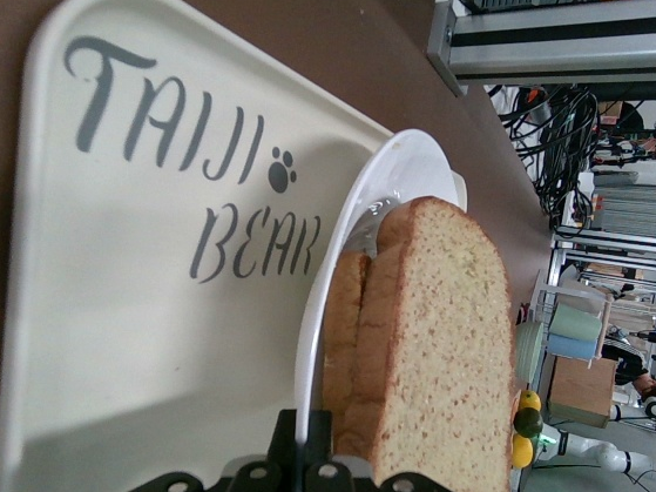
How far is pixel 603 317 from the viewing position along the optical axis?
1.192 metres

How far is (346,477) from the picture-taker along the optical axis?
0.113 m

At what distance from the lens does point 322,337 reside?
191 millimetres

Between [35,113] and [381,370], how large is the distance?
0.457 feet

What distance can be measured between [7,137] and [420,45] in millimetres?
277

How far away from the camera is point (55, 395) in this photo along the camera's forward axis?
5.14 inches

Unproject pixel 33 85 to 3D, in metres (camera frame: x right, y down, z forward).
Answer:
(-0.075, -0.041, 0.117)

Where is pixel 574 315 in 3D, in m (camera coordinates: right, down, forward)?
(0.665, 0.187, 1.206)

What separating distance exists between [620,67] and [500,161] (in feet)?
1.004

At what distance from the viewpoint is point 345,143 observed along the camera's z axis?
0.250 metres

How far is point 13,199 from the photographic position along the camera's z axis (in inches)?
4.66

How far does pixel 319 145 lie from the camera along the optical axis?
22.9 centimetres

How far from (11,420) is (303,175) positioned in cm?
14.9

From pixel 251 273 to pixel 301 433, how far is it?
0.080m

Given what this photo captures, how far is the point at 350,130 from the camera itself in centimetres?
24.9

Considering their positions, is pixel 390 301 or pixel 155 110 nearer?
pixel 155 110

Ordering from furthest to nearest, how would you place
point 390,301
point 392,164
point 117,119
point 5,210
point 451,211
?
point 451,211, point 392,164, point 390,301, point 117,119, point 5,210

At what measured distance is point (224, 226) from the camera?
181 millimetres

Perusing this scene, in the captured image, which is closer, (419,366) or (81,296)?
(81,296)

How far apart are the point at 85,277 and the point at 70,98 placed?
51 millimetres

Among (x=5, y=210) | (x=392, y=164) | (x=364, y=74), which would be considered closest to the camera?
(x=5, y=210)

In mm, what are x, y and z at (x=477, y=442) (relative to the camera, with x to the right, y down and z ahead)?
(70, 92, 207)
